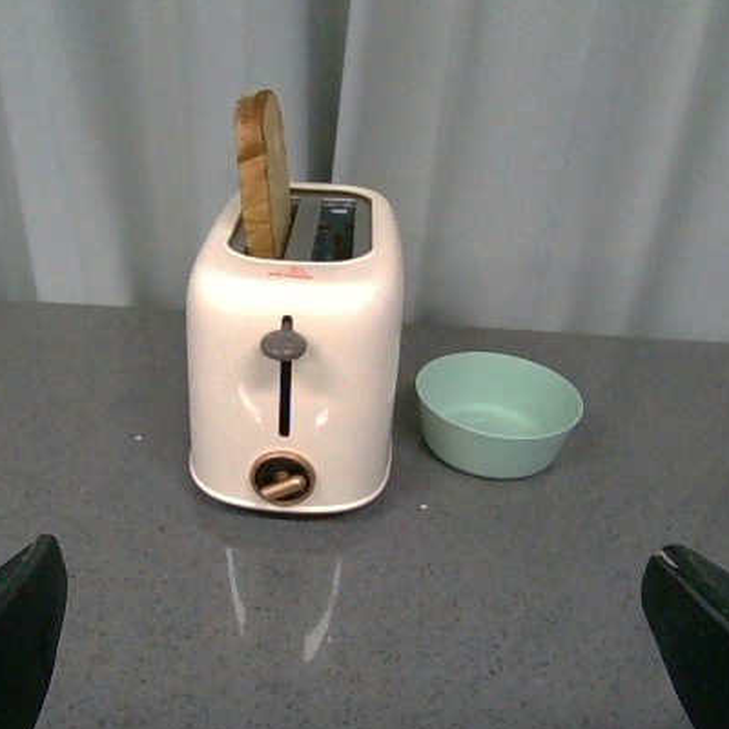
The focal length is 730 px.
<question>What's the along-axis gap between the gripper tips and the toaster near (292, 376)? No need to be exact. Don't use digits.</question>
<answer>Twenty-eight centimetres</answer>
